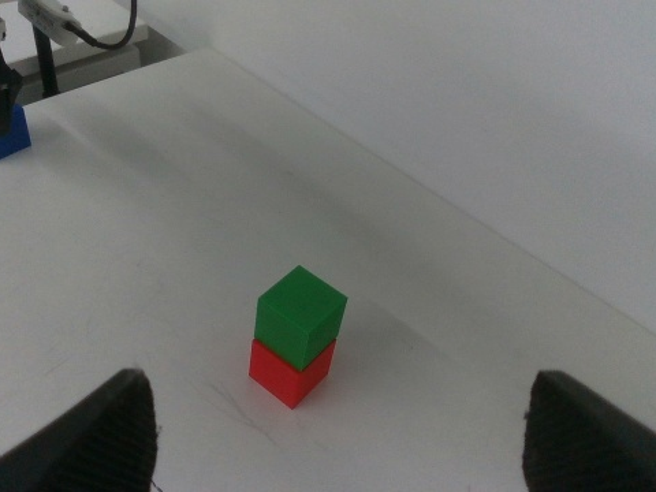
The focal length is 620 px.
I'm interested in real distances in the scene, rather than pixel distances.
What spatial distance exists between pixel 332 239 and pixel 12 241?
0.33m

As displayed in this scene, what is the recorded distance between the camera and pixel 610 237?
0.65m

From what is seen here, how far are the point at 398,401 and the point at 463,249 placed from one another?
223mm

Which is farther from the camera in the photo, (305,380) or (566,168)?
(566,168)

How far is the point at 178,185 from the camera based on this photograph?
0.70 m

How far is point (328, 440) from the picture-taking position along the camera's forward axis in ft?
1.71

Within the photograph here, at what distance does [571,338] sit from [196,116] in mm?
522

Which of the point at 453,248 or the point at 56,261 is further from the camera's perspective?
the point at 453,248

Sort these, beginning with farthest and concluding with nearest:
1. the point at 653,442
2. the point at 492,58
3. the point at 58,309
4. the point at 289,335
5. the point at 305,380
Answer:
the point at 492,58, the point at 58,309, the point at 305,380, the point at 289,335, the point at 653,442

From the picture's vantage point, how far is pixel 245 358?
0.56 meters

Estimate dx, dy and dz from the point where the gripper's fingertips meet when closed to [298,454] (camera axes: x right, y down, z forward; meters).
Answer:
(-0.028, 0.139, 0.389)

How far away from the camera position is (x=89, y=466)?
8.5 centimetres

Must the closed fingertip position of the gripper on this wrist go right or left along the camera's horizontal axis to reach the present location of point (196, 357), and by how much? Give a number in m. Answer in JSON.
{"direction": "left", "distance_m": 0.122}

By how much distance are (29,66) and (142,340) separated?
0.50 metres

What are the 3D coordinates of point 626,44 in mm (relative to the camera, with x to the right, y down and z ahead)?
(261, -176, 550)

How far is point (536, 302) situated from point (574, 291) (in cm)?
5.4

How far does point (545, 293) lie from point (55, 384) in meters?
0.50

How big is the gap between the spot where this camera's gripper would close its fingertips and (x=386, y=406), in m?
0.45

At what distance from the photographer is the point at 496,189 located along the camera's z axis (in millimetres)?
709

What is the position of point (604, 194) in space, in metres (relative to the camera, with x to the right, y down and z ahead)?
(0.276, -0.051, 0.627)

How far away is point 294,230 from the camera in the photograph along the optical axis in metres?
0.68

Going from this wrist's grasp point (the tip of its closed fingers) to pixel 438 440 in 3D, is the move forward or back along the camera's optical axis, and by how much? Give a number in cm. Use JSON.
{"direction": "forward", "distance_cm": 42.1}

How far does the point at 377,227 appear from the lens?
710 mm

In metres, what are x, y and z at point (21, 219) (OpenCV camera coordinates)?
(-0.316, -0.027, 0.632)

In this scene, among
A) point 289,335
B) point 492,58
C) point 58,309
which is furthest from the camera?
point 492,58

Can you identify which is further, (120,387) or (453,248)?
(453,248)

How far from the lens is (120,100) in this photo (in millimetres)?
805
